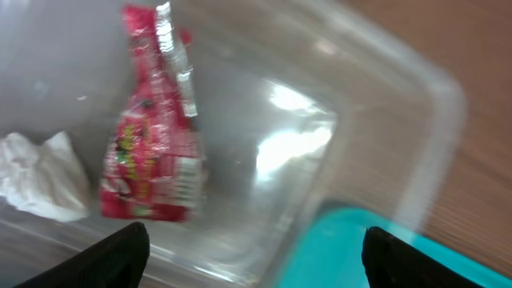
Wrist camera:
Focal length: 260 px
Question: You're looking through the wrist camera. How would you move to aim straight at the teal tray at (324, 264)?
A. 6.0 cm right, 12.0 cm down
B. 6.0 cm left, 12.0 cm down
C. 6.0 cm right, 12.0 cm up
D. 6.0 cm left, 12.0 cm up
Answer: A.

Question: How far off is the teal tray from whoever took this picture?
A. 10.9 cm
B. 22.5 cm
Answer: B.

